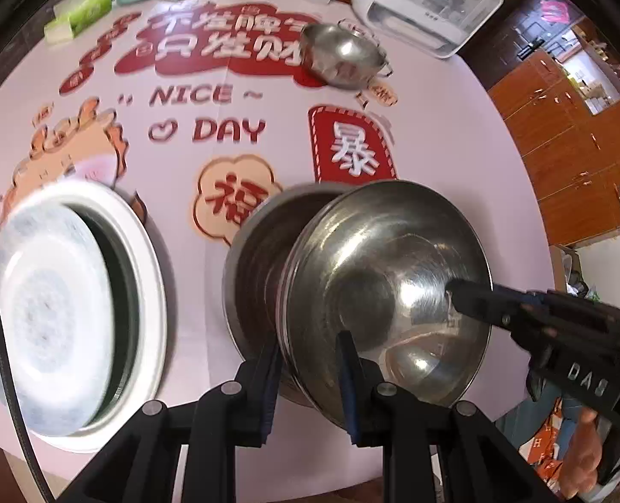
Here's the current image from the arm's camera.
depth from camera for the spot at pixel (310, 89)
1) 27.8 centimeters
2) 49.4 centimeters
1) 27.8 centimeters
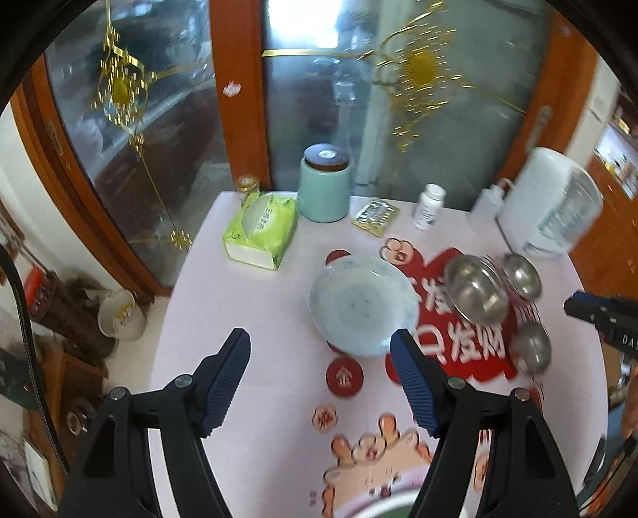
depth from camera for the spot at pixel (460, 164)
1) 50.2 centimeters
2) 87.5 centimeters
1) 50.2 centimeters
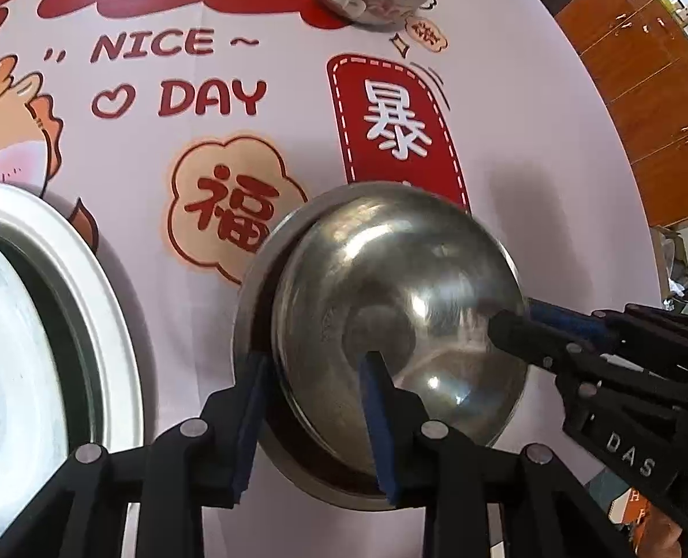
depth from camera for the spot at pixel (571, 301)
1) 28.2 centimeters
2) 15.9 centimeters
1) 28.2 centimeters
